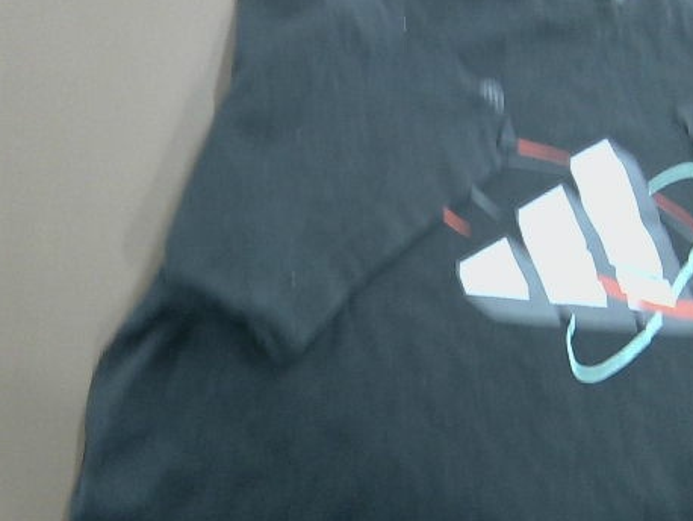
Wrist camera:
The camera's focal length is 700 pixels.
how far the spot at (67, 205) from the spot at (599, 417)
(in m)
approx. 0.297 m
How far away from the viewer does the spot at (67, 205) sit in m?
approx. 0.331 m
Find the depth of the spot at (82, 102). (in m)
approx. 0.342 m
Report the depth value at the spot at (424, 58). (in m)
approx. 0.399 m
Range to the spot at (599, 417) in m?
approx. 0.385 m
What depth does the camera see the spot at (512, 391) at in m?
approx. 0.373 m
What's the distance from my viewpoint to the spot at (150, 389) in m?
approx. 0.321 m
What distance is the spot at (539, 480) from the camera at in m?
approx. 0.364 m
